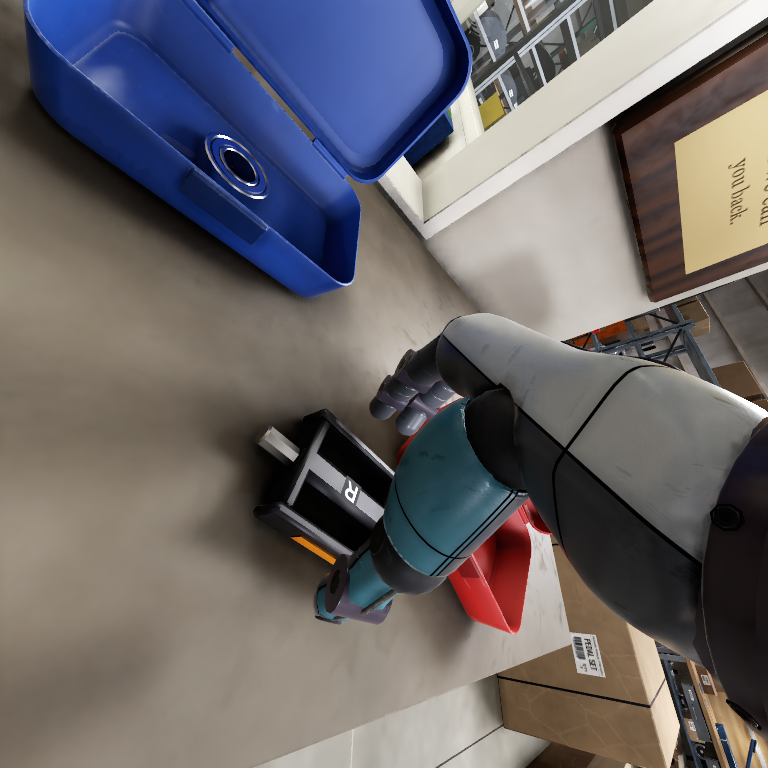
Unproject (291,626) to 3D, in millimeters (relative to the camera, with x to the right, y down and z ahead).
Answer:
(-54, 142, 197)

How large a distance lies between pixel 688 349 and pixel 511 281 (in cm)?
359.7

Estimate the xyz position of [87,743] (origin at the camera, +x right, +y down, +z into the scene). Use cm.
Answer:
(-11.0, 13.4, 12.5)

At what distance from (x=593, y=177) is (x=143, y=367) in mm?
602

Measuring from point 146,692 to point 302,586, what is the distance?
8.4 centimetres

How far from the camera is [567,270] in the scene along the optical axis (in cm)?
62.9

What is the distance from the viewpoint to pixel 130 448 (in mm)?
163

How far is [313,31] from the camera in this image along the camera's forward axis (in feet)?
0.886

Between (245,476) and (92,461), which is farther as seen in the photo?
(245,476)

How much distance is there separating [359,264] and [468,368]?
300 millimetres

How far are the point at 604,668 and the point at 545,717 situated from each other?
0.486m

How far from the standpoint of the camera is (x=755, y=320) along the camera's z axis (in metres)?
8.109

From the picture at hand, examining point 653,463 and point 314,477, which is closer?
point 653,463

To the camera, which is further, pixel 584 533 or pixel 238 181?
pixel 238 181

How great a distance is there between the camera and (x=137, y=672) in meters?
0.141

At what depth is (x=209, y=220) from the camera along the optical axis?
224mm

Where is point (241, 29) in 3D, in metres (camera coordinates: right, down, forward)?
(-0.111, -0.276, 0.261)

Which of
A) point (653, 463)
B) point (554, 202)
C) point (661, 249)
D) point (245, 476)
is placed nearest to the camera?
point (653, 463)

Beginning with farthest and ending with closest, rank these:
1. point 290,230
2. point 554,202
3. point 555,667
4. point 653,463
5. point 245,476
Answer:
point 555,667 > point 554,202 > point 290,230 > point 245,476 > point 653,463

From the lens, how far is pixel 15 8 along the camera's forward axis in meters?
0.184

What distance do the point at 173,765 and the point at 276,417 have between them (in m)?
0.166

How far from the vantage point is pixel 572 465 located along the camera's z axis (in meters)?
0.070

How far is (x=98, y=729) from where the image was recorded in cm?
12.8
